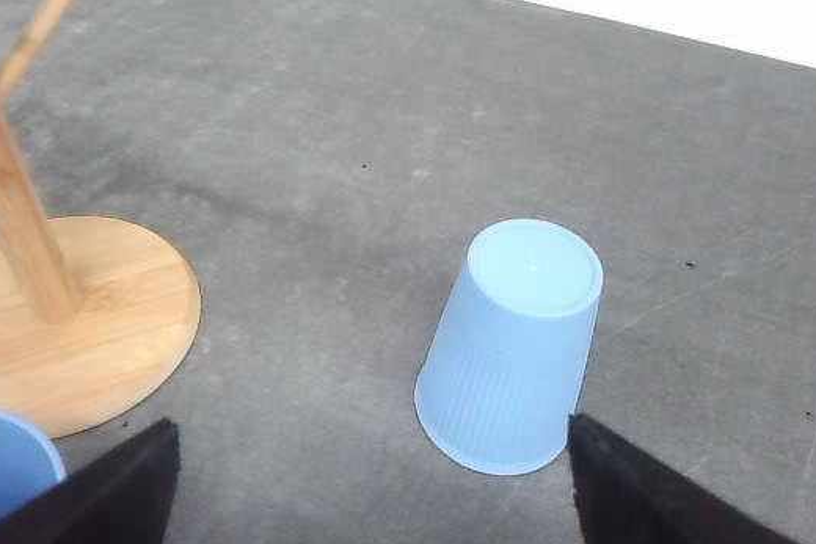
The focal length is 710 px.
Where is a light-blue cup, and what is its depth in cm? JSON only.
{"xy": [502, 375], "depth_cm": 30.3}
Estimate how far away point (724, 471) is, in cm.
35.6
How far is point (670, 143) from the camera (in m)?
0.535
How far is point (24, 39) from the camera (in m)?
0.306
